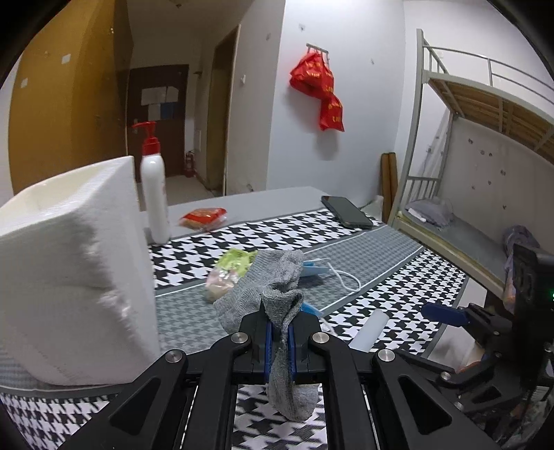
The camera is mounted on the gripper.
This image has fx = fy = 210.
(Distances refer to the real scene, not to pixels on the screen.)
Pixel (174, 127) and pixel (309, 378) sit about 3.92m from each other.
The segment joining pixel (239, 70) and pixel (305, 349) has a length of 2.09m.
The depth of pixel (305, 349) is 0.07m.
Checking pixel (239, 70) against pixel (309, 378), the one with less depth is pixel (309, 378).
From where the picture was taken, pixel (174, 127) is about 2.94m away.
